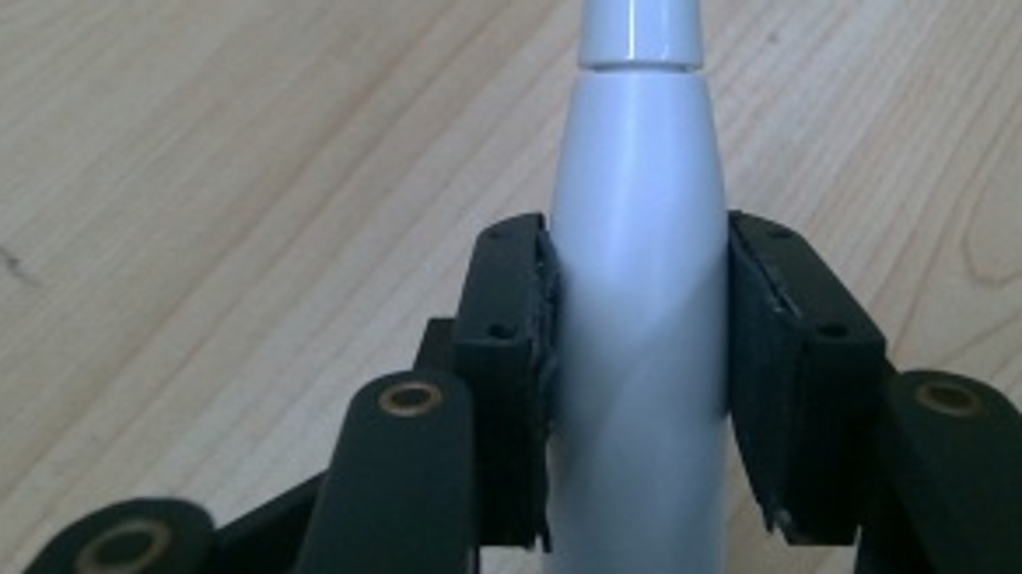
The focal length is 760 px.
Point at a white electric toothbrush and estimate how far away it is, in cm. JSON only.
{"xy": [635, 271], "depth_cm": 9.1}
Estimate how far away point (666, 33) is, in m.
0.092
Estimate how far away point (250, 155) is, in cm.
18.4
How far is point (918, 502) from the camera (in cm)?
6.2
